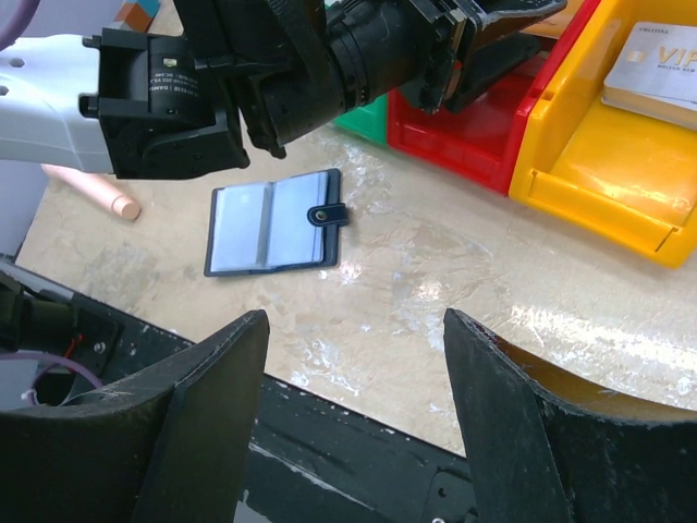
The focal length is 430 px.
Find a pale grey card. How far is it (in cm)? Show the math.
Position in the image: (653, 68)
Edges: (648, 115), (658, 23)
Size in the image = sqrt((658 - 648)**2 + (115 - 23)**2) = 93 px
Actual size ~ 6.4 cm
Depth = focal length * actual size / size in the image = 430 * 6.4 / 93 = 29.6 cm
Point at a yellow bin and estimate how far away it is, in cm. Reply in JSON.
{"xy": [610, 163], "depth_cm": 32.1}
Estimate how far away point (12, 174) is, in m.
0.707
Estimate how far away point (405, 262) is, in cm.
38.2
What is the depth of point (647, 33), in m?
0.304
